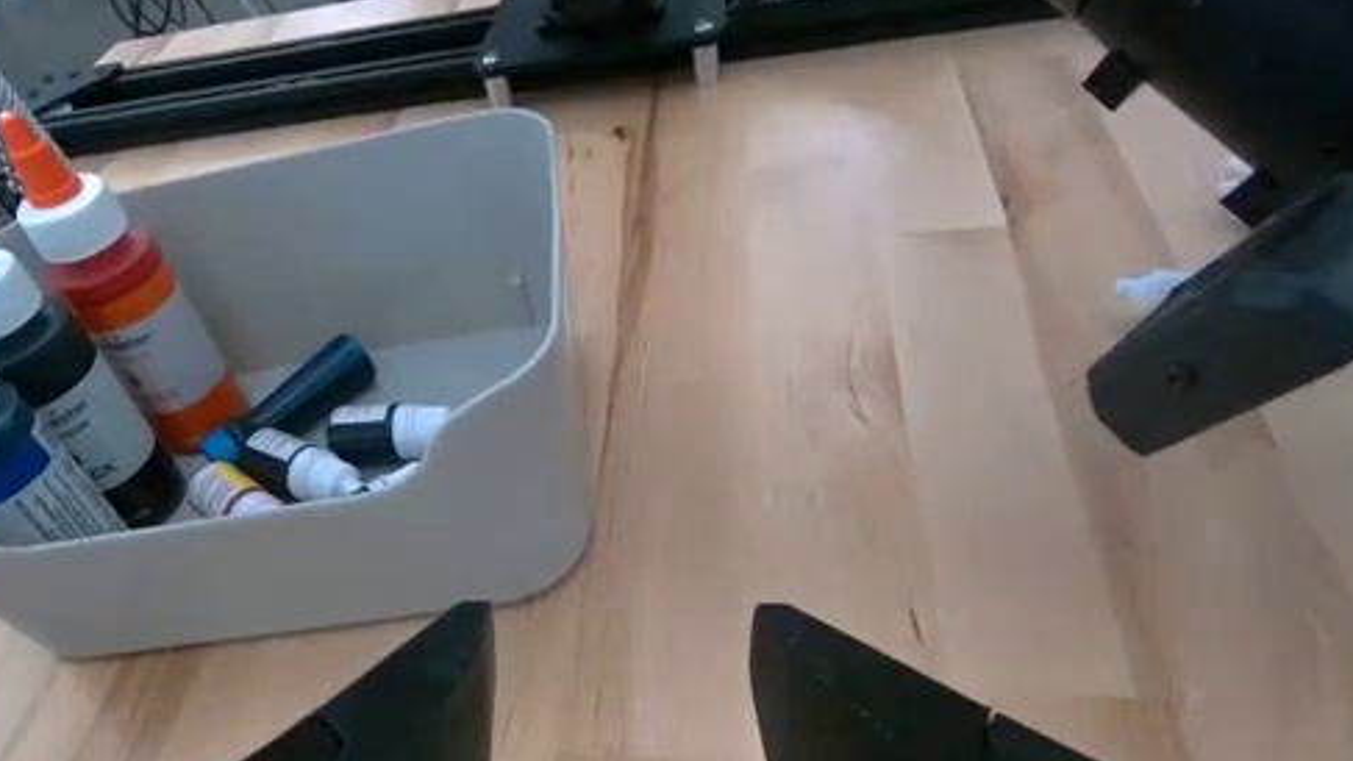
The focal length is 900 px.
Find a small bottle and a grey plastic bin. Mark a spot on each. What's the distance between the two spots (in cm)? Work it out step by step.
Small bottle: at (115, 281), depth ≈ 27.4 cm
Grey plastic bin: at (382, 237), depth ≈ 29.8 cm
Gap in the image plane ≈ 8.0 cm
Depth gap = 29.8 - 27.4 = 2.4 cm
Total distance = √(gap in the image plane² + depth gap²) = √(8.0² + 2.4²) = 8.4 cm
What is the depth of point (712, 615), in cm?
24.1
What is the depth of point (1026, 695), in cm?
20.9
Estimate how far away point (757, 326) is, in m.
0.317
